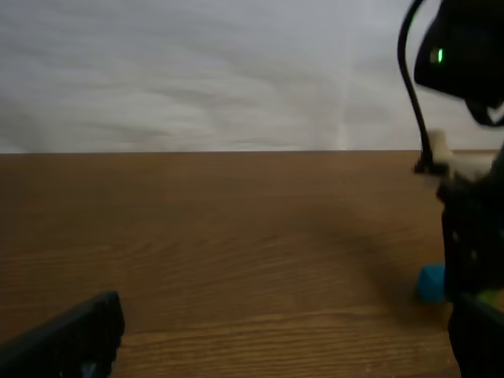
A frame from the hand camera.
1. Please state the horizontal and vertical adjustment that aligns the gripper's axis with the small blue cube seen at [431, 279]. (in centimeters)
14 right / 16 down
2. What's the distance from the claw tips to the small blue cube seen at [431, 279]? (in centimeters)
29
